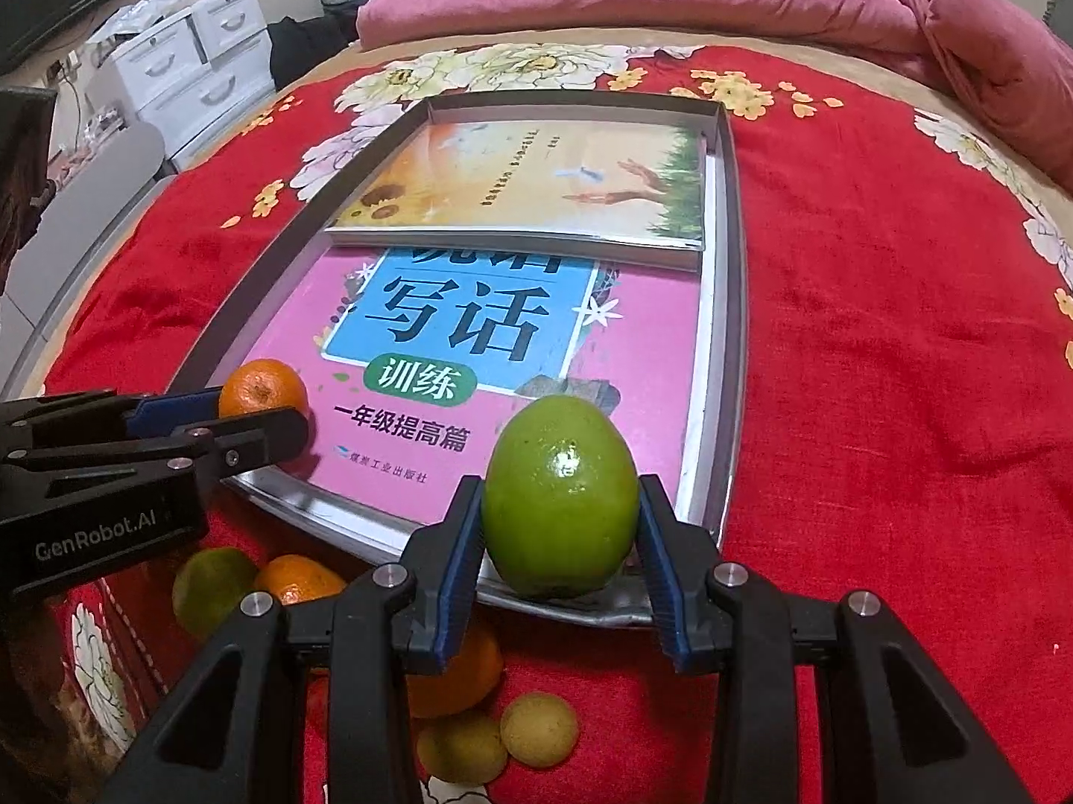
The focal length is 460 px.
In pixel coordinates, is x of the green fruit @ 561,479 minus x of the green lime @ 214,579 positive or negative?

positive

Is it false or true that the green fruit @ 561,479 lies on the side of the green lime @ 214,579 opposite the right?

false

